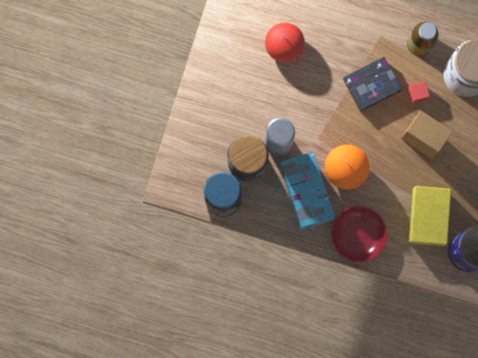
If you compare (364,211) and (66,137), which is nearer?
(364,211)

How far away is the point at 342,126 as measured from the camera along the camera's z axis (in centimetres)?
269.3

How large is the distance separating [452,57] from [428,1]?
3.354 feet

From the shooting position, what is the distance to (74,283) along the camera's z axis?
3496 millimetres

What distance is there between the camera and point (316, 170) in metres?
2.616

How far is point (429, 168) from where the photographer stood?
2.683 metres

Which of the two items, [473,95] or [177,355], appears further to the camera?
[177,355]

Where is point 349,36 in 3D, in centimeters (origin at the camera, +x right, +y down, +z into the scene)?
(21.3, -27.6, 271.5)

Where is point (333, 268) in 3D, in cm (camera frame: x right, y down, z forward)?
(23.6, 22.3, 350.1)

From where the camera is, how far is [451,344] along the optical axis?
11.409 feet

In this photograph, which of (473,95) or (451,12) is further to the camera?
(451,12)

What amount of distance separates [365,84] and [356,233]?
0.285 meters

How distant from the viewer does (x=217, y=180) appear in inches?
99.49

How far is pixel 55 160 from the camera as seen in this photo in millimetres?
3534

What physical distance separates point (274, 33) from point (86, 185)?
1027 millimetres

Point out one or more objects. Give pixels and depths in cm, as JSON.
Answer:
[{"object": "block", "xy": [418, 92], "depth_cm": 267.0}]

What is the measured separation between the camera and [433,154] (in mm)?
2641

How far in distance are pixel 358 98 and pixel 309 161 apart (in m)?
0.163
